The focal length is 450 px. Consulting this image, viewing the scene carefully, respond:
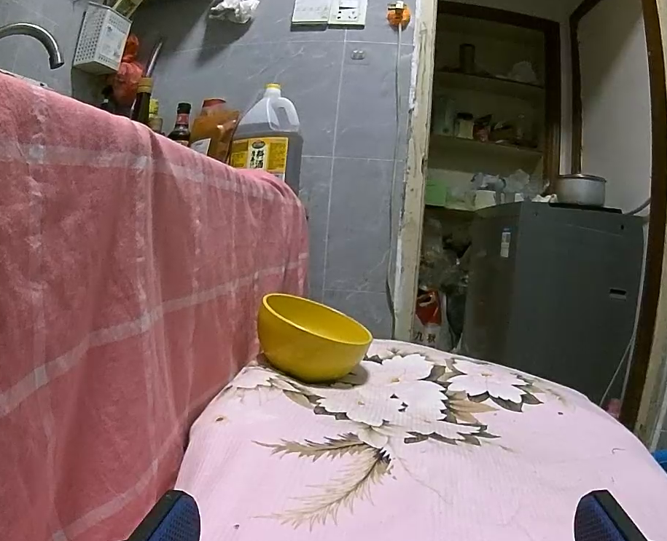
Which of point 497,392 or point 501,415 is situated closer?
point 501,415

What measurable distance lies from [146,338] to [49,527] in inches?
5.48

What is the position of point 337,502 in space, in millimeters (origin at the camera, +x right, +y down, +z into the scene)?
(0, 151, 267)

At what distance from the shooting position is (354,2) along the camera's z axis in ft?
3.099

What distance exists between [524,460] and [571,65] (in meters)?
2.310

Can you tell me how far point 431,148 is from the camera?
7.305 ft

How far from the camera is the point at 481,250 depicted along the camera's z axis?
1.614 meters

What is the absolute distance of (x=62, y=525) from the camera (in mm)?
195

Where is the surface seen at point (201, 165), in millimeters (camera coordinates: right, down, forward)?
(-115, -95, 376)

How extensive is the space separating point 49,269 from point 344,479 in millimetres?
237

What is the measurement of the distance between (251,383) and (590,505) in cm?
38.3

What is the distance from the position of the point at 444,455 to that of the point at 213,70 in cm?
99.2

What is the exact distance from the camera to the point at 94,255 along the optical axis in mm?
227

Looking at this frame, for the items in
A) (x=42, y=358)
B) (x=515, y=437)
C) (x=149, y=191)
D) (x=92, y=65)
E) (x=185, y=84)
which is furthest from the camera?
(x=185, y=84)

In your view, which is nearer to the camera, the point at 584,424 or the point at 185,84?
the point at 584,424

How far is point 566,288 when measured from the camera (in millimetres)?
1282

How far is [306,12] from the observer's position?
3.128 ft

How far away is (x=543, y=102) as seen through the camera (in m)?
2.093

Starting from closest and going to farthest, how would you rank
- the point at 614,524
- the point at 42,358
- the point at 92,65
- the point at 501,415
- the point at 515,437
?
the point at 614,524
the point at 42,358
the point at 515,437
the point at 501,415
the point at 92,65

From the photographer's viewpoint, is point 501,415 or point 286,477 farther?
point 501,415

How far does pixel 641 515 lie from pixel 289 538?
0.878 feet

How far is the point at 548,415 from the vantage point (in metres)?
0.446

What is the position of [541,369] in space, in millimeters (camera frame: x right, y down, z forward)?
(668, 300, 1302)
